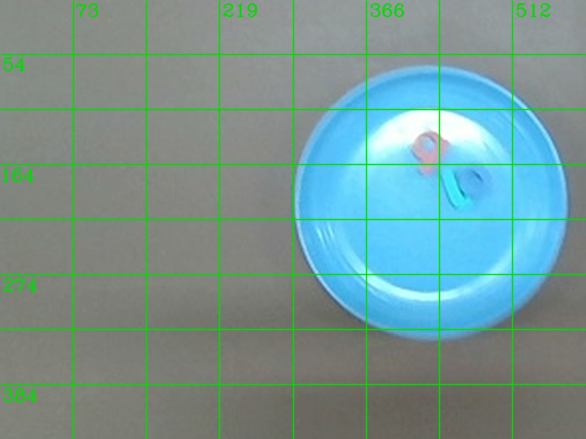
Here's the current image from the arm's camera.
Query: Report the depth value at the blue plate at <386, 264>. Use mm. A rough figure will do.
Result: 569 millimeters
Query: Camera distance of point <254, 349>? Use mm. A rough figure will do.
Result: 601 millimeters
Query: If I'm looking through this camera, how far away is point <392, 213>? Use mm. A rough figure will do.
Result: 565 millimeters
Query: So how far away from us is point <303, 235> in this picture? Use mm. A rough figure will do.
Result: 562 millimeters
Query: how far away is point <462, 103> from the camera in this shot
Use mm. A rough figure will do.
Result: 550 millimeters
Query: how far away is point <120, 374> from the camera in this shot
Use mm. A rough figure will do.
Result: 619 millimeters
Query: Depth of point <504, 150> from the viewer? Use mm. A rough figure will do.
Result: 550 millimeters
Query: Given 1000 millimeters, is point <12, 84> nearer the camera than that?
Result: yes
